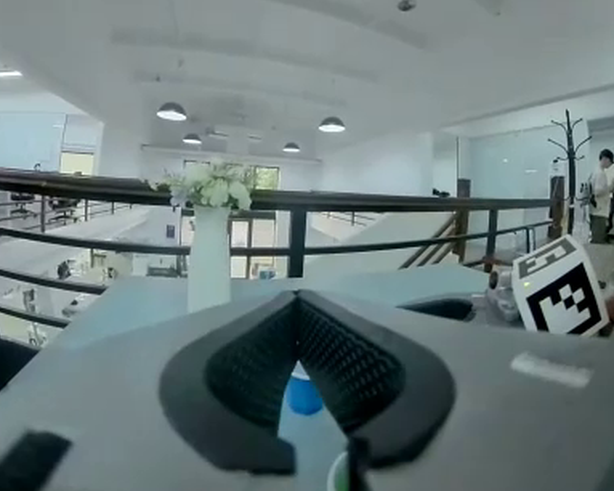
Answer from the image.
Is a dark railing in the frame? yes
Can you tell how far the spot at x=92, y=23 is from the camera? 1.81 meters
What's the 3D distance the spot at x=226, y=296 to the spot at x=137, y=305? 0.21 meters
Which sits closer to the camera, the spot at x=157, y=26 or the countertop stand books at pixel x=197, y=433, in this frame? not found
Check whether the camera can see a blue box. no
